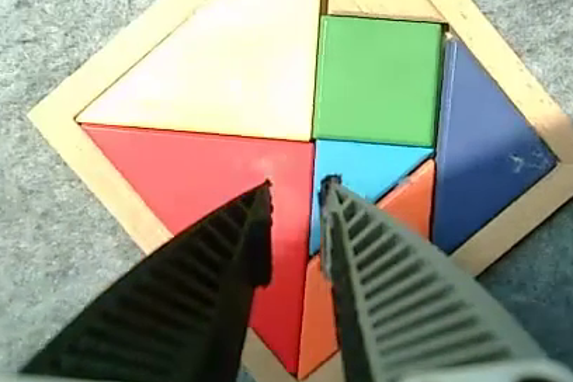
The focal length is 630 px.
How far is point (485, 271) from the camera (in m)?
0.195
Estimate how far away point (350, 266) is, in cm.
10.4
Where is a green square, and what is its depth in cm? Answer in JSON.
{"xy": [379, 66], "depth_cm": 18.4}
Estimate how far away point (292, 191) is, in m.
0.185
